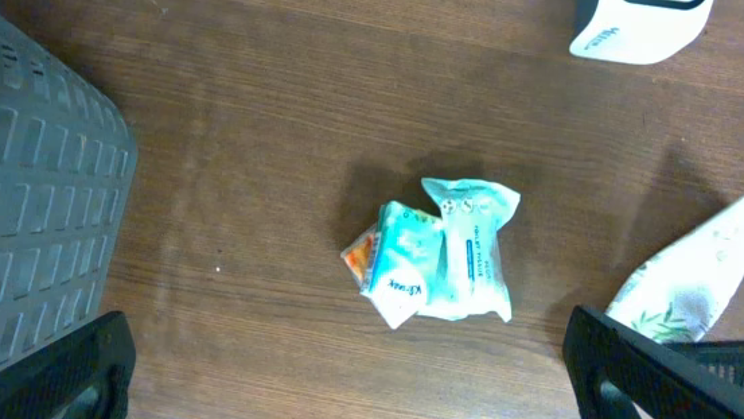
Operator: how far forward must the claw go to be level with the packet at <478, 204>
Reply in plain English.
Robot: Close to 23.6 cm.
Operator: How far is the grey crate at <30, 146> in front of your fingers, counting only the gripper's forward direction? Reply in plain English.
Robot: Roughly 14.1 cm ahead of the tips.
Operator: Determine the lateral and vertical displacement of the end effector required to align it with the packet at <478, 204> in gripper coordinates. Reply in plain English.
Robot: The alignment correction needed for the packet at <478, 204> in the gripper's frame is 10.2 cm to the right and 10.1 cm down.
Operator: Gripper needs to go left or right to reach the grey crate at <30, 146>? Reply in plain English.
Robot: The answer is left.
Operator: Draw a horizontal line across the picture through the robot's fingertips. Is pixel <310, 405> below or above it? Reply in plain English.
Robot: In the picture, pixel <310, 405> is below the robot's fingertips.
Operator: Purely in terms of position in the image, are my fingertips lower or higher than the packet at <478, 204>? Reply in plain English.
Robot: In the image, the fingertips appear lower than the packet at <478, 204>.
